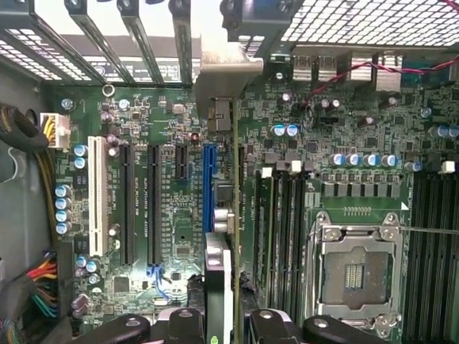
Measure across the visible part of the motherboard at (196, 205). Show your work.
True size ≈ 27.1 cm
Edges: (56, 201), (411, 213)
Size in pixels = √((411 - 56)² + (213 - 201)²) = 355 px
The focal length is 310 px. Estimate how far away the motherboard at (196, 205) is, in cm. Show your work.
Distance from the camera = focal length · true size / size in pixels = 310 · 27.1 / 355 = 23.7 cm
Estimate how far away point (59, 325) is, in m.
0.20
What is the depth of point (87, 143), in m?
0.23
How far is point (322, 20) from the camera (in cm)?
16.4
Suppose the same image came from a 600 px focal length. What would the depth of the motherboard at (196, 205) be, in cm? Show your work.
Distance from the camera = focal length · true size / size in pixels = 600 · 27.1 / 355 = 45.8 cm
